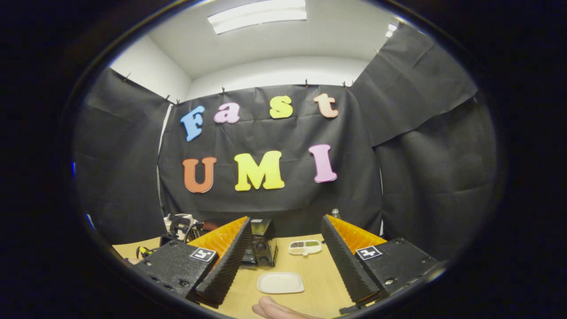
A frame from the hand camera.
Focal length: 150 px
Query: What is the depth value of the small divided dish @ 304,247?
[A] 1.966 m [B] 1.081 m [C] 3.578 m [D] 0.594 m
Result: [D] 0.594 m
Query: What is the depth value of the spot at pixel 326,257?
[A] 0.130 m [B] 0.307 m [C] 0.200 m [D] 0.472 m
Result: [D] 0.472 m
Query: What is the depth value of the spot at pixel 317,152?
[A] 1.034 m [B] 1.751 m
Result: [A] 1.034 m
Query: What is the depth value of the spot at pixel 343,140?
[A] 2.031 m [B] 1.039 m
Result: [B] 1.039 m
